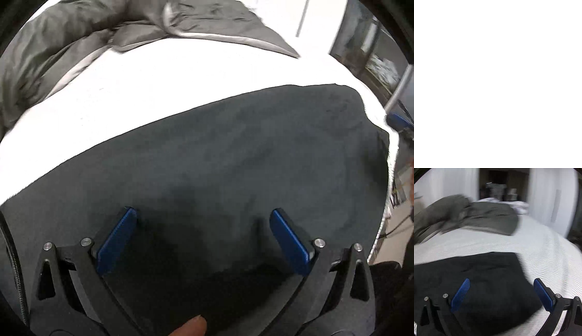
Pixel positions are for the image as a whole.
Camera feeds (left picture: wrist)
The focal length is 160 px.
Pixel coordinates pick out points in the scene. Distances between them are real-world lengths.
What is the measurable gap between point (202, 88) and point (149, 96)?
89 mm

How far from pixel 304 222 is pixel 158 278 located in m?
0.144

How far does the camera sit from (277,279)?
10.0 centimetres

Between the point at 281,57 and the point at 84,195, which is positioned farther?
the point at 281,57

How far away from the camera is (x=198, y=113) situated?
0.183 m

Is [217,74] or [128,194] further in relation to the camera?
[217,74]

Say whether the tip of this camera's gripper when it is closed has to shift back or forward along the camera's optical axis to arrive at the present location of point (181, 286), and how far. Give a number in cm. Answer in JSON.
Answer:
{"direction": "back", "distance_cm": 3.3}

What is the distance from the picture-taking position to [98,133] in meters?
0.180

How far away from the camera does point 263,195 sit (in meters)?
0.143

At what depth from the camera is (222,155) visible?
160mm

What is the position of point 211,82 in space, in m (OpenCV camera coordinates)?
(0.013, -0.147, 0.255)

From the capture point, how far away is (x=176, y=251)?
0.113 meters

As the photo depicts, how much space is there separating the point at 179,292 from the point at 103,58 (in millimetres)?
580

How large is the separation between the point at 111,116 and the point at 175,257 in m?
0.204

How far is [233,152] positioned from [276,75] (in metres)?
0.287

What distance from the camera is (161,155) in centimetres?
15.5

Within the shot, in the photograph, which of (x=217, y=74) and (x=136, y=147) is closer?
(x=136, y=147)

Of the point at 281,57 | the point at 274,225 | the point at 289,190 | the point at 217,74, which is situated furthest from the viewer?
the point at 281,57

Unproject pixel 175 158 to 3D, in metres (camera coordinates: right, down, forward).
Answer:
(-0.028, -0.006, 0.155)

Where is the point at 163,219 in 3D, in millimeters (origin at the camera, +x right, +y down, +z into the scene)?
(-34, 47, 126)

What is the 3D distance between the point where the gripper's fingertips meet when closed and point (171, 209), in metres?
0.028

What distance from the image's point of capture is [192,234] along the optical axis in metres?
0.122

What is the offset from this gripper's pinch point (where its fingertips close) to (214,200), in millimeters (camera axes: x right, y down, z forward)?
(10, -2, 7)

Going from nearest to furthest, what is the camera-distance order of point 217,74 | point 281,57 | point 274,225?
point 274,225 → point 217,74 → point 281,57

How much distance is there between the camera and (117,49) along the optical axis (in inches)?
13.66

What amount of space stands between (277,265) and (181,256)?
3.33 inches

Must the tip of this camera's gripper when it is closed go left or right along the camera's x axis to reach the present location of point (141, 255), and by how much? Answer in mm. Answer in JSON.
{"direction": "left", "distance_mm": 52}
